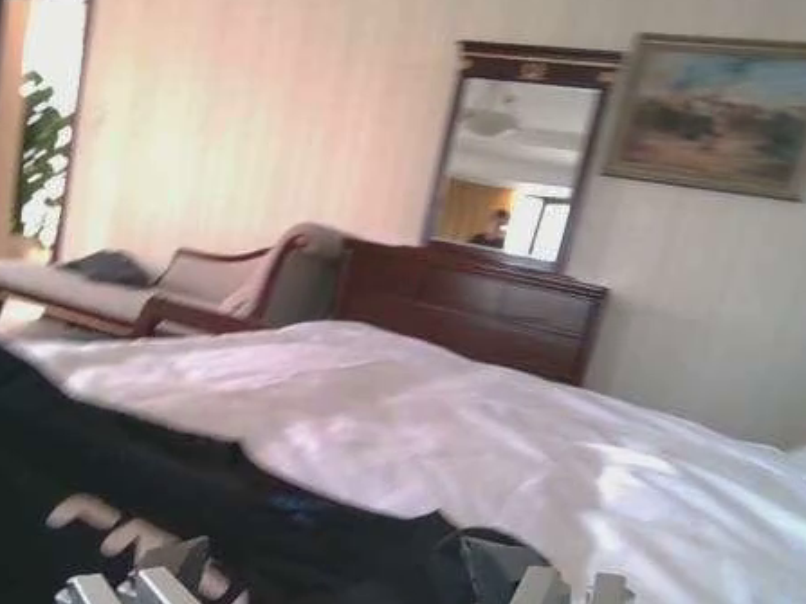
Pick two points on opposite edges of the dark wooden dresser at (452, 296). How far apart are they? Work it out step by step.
Actual size: about 112.7 cm
Opposite edges: (344, 266), (594, 337)
Apparent size = sqrt((594 - 344)^2 + (337 - 266)^2) = 260 px
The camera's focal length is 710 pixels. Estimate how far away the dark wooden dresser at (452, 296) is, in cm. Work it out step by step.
Distance from the camera = focal length * actual size / apparent size = 710 * 112.7 / 260 = 307.8 cm
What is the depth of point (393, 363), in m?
1.209
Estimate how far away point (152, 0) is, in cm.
406.0
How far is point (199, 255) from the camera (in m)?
4.032
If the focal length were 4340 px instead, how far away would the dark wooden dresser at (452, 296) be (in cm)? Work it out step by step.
Distance from the camera = focal length * actual size / apparent size = 4340 * 112.7 / 260 = 1881.2 cm
